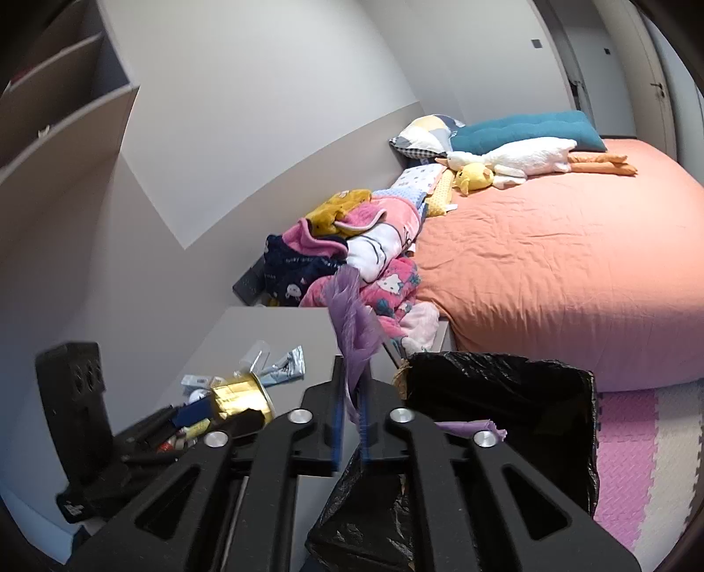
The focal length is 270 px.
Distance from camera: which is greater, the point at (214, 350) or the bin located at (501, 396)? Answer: point at (214, 350)
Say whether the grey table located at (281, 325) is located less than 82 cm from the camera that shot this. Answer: Yes
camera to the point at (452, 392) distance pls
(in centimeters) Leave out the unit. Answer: 42.8
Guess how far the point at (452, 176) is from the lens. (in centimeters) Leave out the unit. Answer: 135.2
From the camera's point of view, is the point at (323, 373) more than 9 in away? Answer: Yes
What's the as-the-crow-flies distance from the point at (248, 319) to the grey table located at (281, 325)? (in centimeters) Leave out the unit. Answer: 14.3
